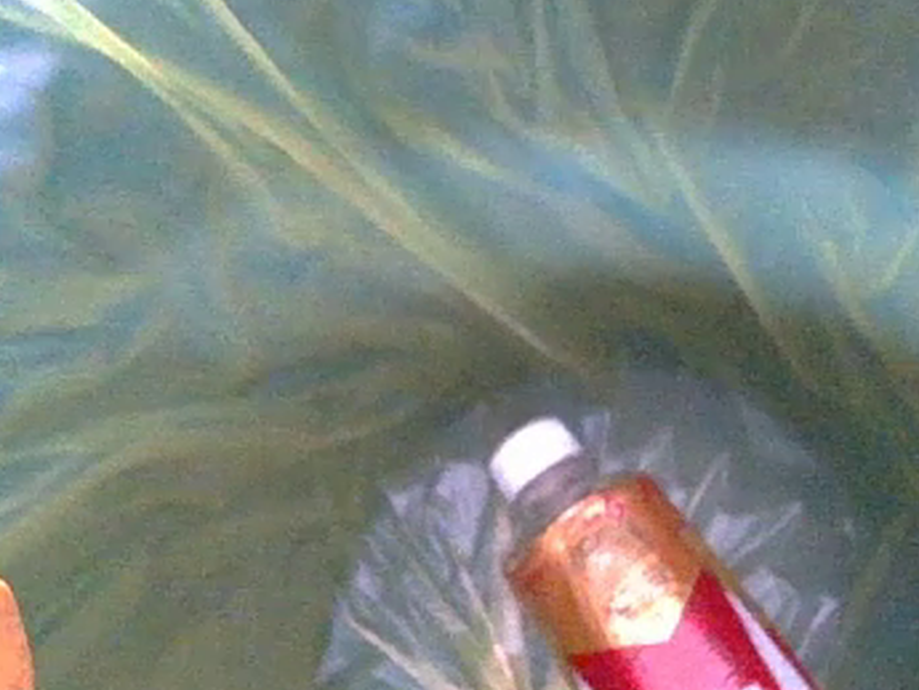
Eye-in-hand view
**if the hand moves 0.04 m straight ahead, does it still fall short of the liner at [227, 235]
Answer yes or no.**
yes

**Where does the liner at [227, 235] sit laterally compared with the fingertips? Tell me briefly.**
Around 0.058 m to the left.

